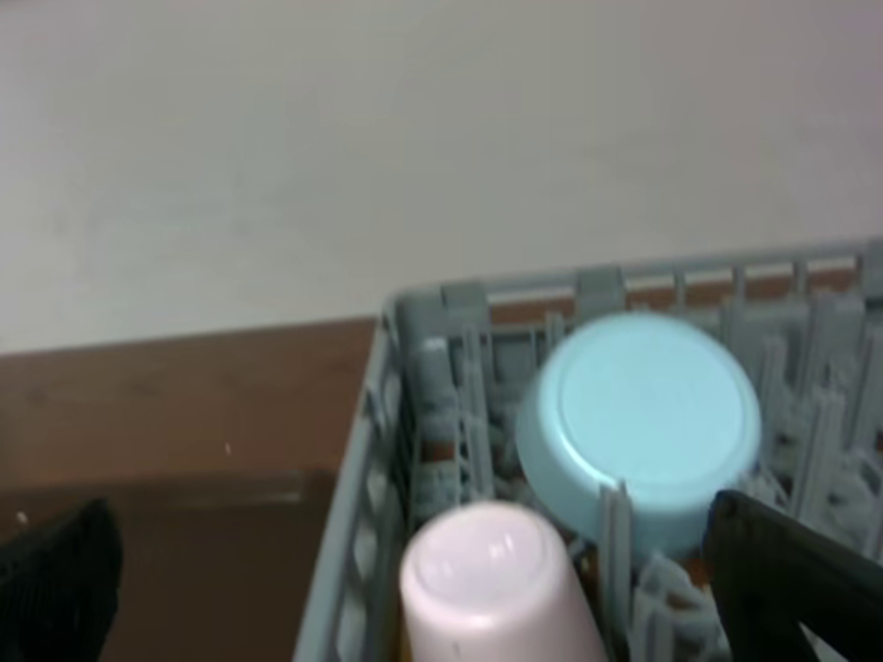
How much left-right adjustment before the fingers are lined up with the light blue cup seen at (x=639, y=415) in mm?

right 107

Along the approach axis only, how far from the fingertips to the light blue cup seen at (x=639, y=415) in mm? Digits only.

156

